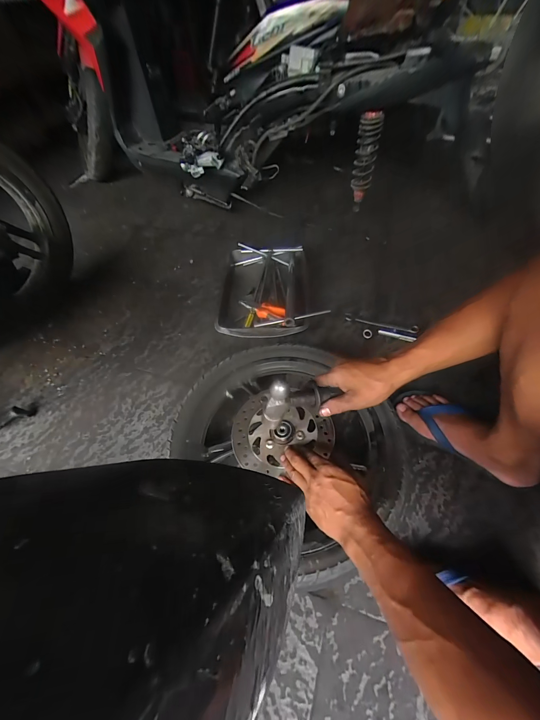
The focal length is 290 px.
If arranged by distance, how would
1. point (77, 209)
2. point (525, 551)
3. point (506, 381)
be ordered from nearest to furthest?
1. point (506, 381)
2. point (525, 551)
3. point (77, 209)

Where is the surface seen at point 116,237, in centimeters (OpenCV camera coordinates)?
(-59.4, -47.6, 111.5)

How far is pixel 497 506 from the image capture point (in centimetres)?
50.7

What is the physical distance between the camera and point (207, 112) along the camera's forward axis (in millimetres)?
1054

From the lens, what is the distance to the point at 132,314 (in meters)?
0.835

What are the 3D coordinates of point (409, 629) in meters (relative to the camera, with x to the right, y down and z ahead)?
(0.124, 0.241, 0.257)

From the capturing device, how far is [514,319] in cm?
29.6

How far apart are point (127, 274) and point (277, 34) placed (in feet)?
2.929

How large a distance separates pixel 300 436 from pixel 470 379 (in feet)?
1.293

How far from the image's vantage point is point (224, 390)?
0.631 metres

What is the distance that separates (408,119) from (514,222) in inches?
16.50

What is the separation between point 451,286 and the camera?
0.857 m

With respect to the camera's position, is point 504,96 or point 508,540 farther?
point 504,96

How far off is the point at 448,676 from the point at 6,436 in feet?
2.789

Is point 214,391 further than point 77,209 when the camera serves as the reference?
No

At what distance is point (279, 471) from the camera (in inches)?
19.24

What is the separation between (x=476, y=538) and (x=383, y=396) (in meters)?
0.316

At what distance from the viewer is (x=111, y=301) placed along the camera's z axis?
34.40 inches

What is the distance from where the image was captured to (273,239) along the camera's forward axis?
3.232 ft

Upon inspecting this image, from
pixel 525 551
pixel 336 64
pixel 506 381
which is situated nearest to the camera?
pixel 506 381

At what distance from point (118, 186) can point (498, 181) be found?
1.423m

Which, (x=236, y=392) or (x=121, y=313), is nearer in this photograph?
(x=236, y=392)

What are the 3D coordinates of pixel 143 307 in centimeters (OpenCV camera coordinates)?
(-37.2, -15.4, 84.8)
